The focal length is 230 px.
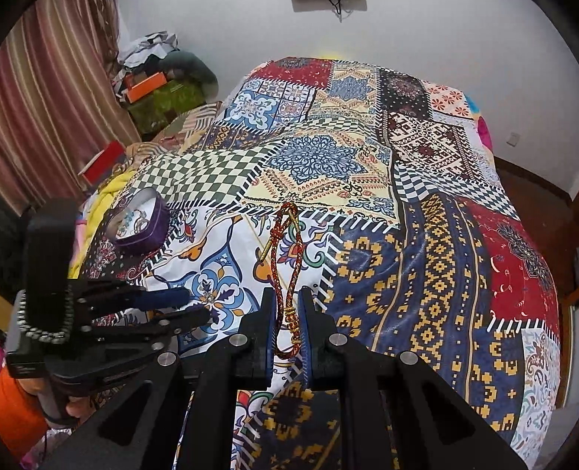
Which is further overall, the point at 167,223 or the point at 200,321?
the point at 167,223

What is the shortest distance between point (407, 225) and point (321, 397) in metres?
0.17

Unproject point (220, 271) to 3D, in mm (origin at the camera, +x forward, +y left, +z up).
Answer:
(218, 68, -36)

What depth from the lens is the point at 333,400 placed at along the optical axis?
10.6cm

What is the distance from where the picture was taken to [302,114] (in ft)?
1.64

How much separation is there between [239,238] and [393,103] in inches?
20.45

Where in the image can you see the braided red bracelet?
(286, 249)

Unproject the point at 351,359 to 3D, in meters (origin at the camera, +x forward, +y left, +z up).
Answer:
(0.066, -0.021, -0.041)

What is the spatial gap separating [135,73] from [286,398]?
5.924 ft

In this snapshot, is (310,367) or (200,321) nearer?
(310,367)

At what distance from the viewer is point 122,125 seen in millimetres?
1275

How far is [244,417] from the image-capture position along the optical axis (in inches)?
5.13

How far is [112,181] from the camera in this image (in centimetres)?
43.7

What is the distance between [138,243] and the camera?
0.24 m

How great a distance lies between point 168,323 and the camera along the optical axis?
14.3cm

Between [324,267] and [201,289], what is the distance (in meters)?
0.12

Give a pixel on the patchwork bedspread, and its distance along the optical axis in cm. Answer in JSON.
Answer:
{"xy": [420, 253], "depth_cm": 16.3}

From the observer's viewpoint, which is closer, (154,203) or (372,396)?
(372,396)

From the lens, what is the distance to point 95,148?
1.19 m
